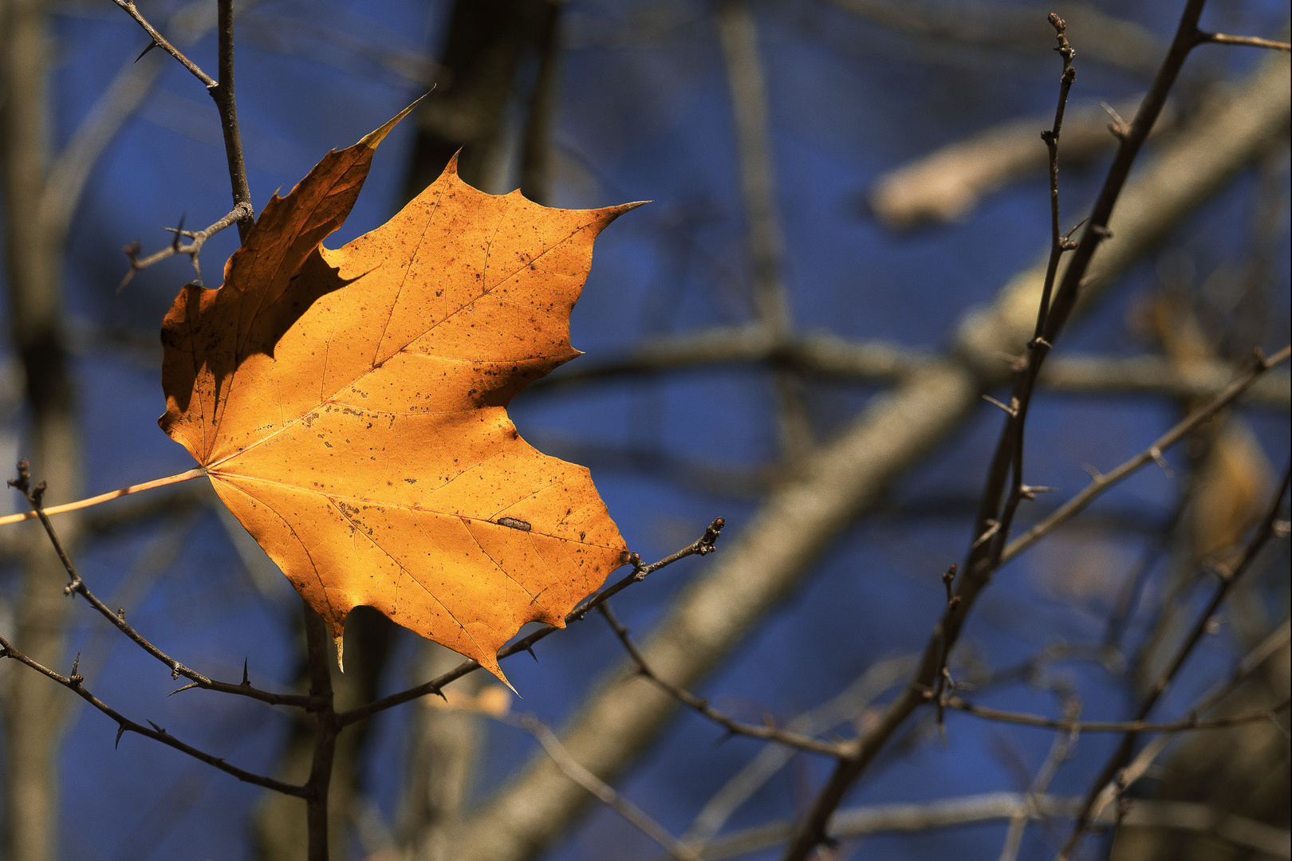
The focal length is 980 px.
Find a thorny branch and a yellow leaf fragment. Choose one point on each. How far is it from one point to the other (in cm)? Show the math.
Thorny branch: at (547, 630), depth ≈ 20.9 cm
Yellow leaf fragment: at (395, 406), depth ≈ 21.9 cm
Gap across the image ≈ 5.9 cm
Depth gap = 21.9 - 20.9 = 1.0 cm
Total distance = sqrt(gap across the image^2 + depth gap^2) = sqrt(5.9^2 + 1.0^2) = 6.0 cm
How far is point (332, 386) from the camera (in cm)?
21.9
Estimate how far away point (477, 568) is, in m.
0.21
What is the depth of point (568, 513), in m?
0.21
